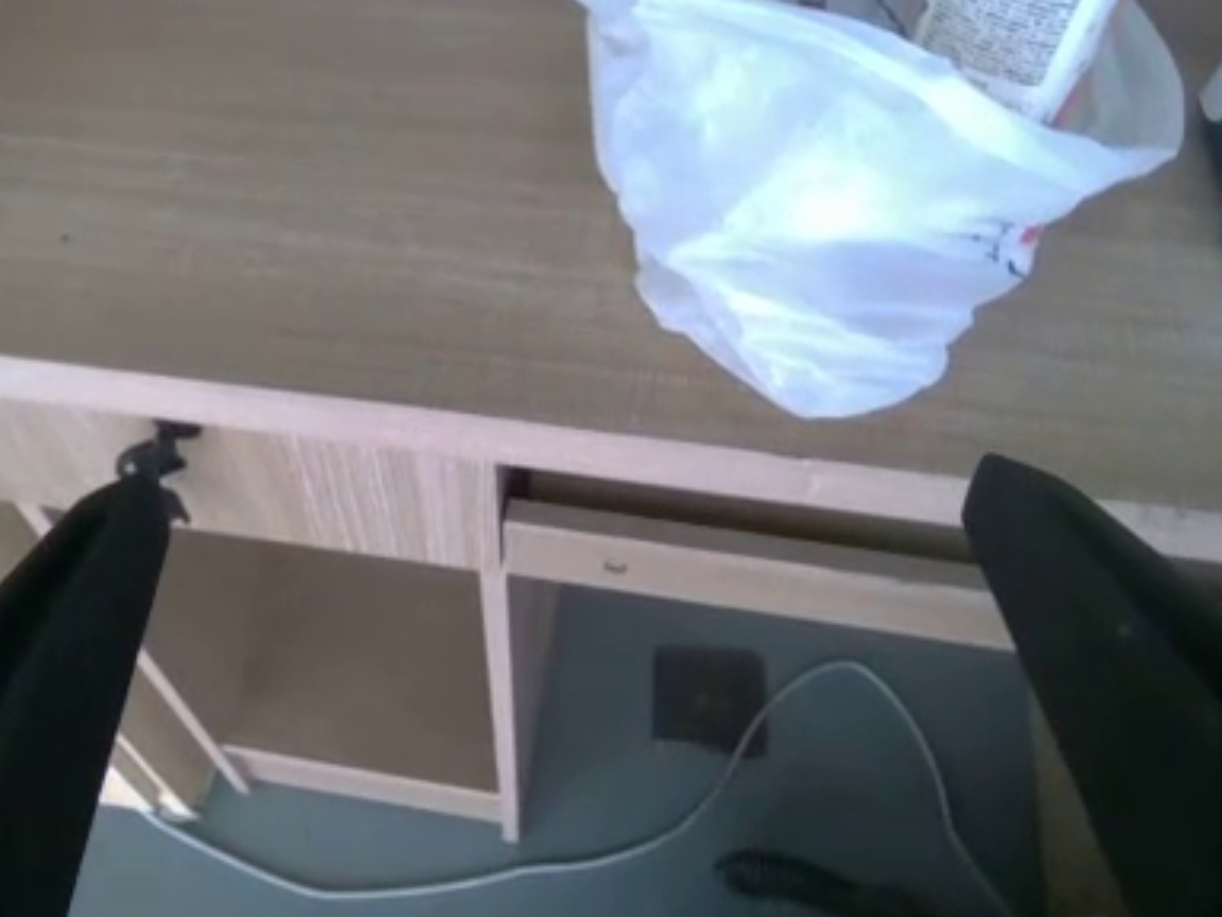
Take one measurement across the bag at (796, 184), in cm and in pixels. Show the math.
Physical size ≈ 17.2 cm
Edges: (609, 184), (1118, 184)
Size in the image = 1118 - 609 = 509 px
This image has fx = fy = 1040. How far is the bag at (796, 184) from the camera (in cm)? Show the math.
Distance from the camera = focal length × physical size / size in the image = 1040 × 17.2 / 509 = 35.1 cm
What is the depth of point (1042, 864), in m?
0.974
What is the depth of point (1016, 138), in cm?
32.7
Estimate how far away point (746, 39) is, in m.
0.337
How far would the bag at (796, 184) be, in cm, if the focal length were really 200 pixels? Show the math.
Distance from the camera = focal length × physical size / size in the image = 200 × 17.2 / 509 = 6.8 cm
